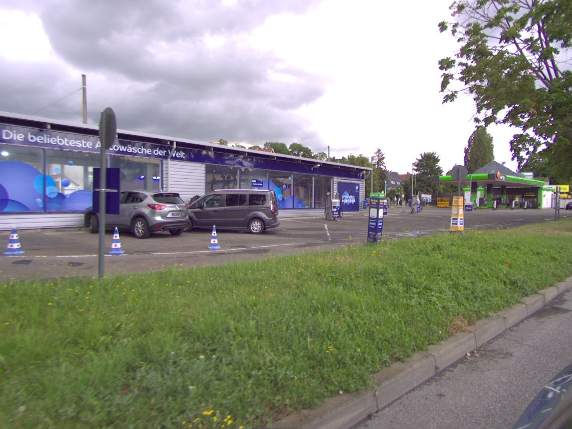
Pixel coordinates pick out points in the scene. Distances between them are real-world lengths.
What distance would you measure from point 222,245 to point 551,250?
28.1 ft

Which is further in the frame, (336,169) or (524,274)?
(336,169)

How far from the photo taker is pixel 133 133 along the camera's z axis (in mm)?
15004

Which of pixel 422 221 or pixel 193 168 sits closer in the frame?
pixel 193 168

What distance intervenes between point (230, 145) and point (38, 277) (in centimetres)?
1394

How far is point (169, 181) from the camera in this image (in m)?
17.0

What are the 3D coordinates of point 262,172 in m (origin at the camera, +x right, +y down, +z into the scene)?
(-1.80, -3.07, 26.57)

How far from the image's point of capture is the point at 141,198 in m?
12.2

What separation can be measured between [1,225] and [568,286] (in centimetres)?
1643

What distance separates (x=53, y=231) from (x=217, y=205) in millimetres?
6291

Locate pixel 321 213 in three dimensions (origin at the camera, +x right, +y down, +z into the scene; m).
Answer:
(2.66, -0.05, 27.13)

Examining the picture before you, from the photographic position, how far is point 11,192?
12416mm

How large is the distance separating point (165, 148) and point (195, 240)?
7.07m

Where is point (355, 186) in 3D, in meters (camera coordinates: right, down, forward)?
(5.98, -2.32, 30.89)

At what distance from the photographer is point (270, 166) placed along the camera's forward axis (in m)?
22.6

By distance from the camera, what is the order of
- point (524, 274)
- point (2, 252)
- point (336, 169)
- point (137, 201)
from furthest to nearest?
point (336, 169) > point (137, 201) > point (2, 252) > point (524, 274)

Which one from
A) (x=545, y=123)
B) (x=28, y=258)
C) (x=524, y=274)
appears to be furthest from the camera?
(x=545, y=123)

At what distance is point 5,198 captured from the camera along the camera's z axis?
483 inches

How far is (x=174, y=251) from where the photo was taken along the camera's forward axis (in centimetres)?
907

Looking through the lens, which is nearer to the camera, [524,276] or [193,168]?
[524,276]

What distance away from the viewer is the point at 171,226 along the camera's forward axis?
1197cm

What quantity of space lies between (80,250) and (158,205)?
3.14 m

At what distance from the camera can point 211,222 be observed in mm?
14709
